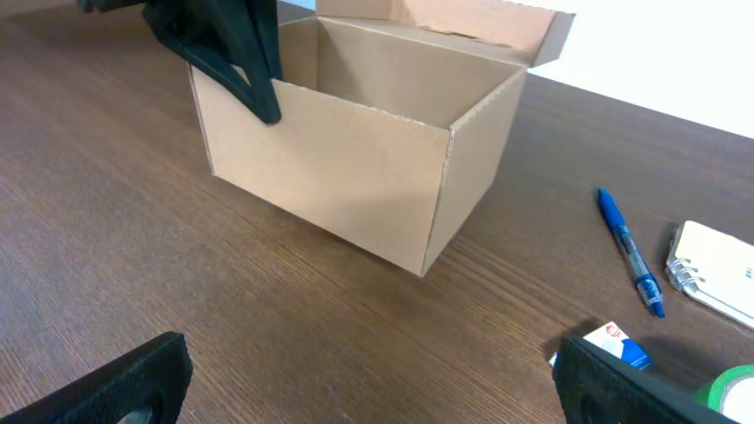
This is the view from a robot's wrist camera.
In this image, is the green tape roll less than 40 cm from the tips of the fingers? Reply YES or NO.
YES

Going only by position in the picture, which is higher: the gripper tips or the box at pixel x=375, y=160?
the box at pixel x=375, y=160

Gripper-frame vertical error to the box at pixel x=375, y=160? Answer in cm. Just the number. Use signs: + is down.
-0.9

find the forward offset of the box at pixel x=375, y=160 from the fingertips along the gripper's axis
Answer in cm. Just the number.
13.0

